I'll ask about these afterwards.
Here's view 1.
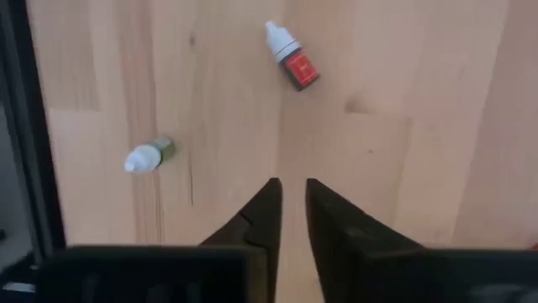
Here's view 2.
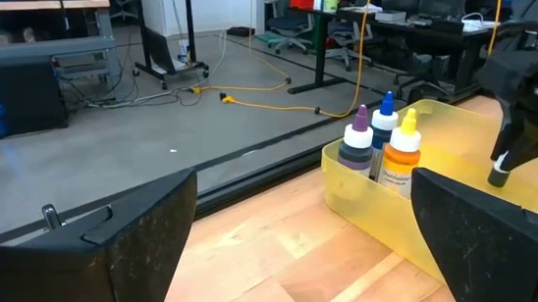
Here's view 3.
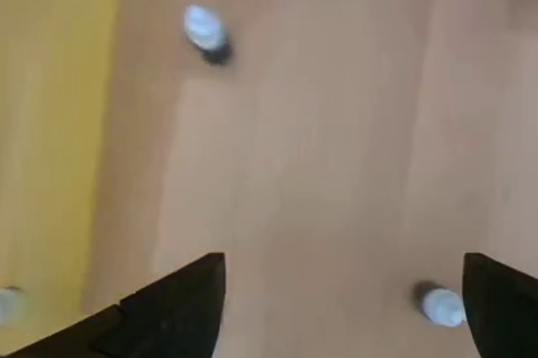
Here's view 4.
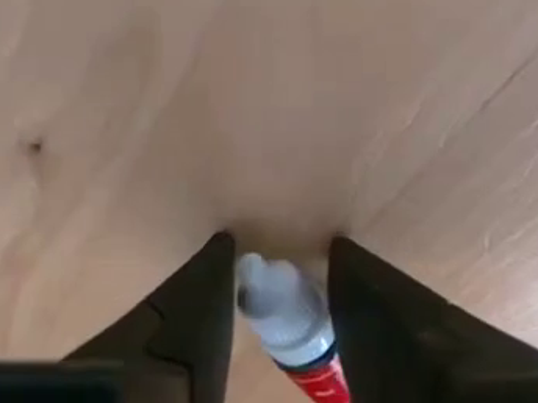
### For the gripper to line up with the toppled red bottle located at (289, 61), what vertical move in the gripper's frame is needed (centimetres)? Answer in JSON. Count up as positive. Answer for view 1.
{"up_cm": 5}

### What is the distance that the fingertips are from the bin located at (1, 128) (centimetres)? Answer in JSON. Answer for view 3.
{"value_cm": 25}

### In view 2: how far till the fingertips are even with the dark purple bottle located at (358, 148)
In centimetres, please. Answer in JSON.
{"value_cm": 19}

